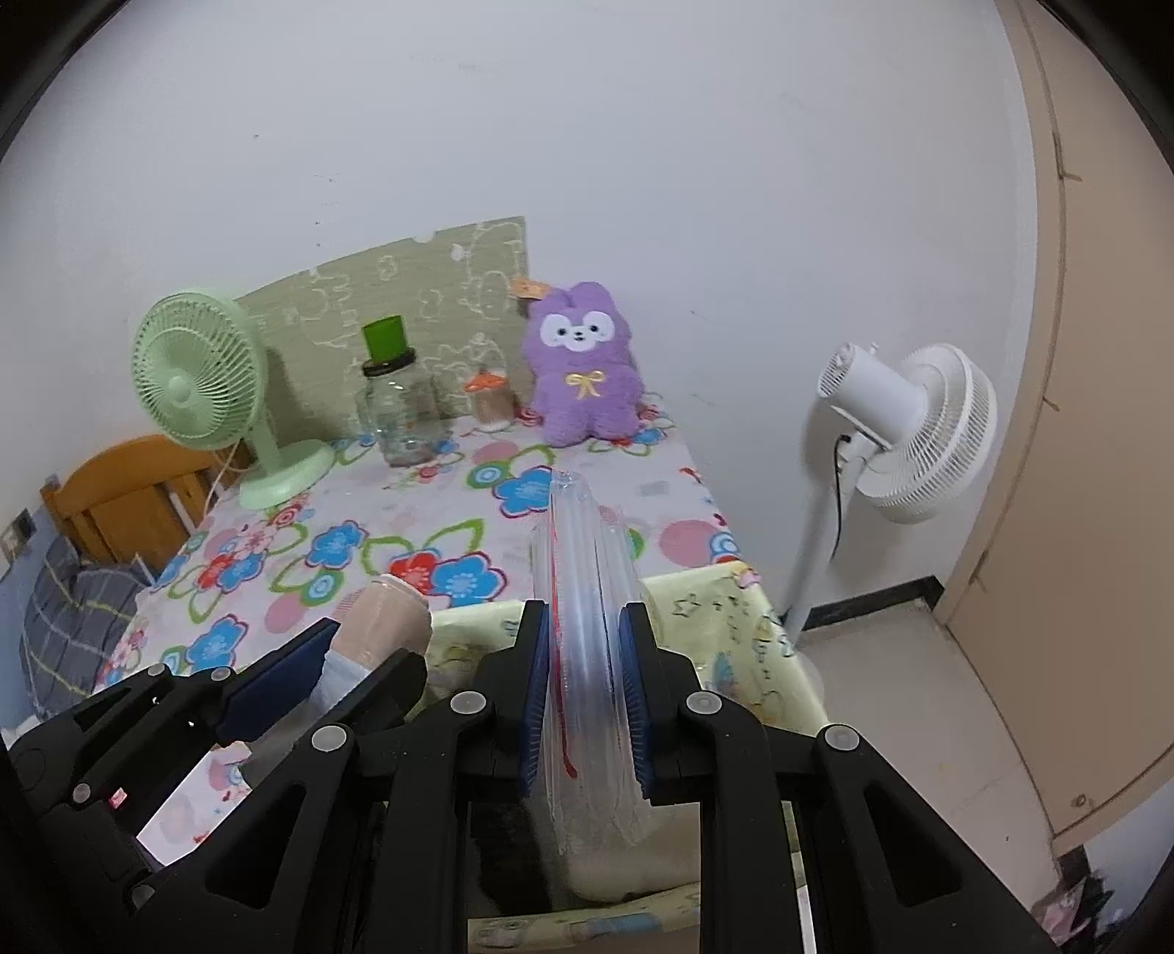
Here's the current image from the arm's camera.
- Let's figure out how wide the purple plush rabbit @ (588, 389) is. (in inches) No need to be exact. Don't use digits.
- Five inches.
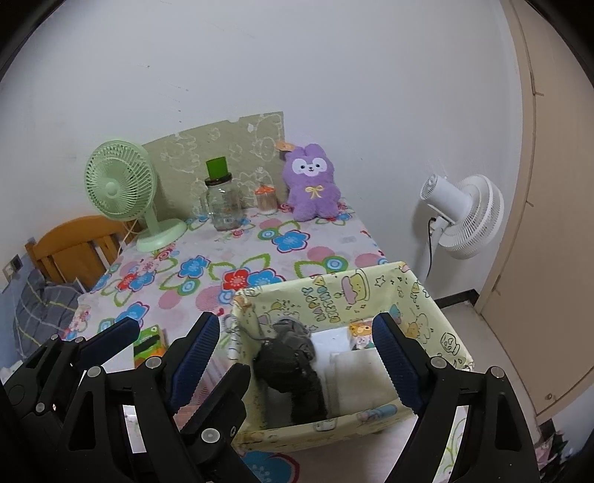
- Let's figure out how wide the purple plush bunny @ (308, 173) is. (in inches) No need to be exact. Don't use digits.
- Five inches.
